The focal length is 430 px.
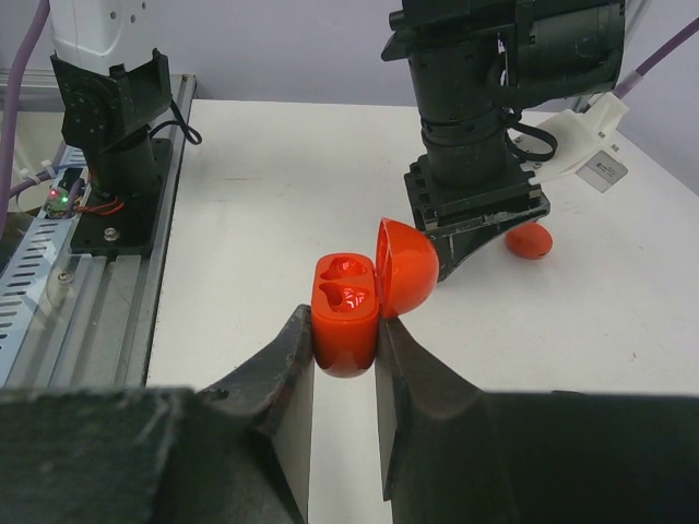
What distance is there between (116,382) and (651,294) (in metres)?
0.51

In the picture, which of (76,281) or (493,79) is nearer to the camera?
(493,79)

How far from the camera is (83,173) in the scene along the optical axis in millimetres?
463

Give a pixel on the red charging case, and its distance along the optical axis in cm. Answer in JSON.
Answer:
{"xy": [347, 311], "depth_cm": 12.6}

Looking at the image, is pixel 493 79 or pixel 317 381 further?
pixel 317 381

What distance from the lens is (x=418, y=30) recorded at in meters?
0.24

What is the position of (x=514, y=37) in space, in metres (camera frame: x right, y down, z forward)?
(0.092, -0.127, 0.236)

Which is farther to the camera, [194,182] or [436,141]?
[194,182]

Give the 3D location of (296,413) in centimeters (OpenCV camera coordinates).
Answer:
(-1.1, 3.1, 8.9)

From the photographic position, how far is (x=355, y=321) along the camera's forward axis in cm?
11.9

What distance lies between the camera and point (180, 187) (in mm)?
470

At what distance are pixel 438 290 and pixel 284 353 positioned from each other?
12.70 inches

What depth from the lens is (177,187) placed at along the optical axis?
47.1 centimetres

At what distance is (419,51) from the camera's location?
25.5 cm

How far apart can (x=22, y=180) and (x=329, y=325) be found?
0.49 m

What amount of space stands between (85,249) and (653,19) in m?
0.87

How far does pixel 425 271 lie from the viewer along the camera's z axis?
12.2cm

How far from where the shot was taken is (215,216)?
442 mm
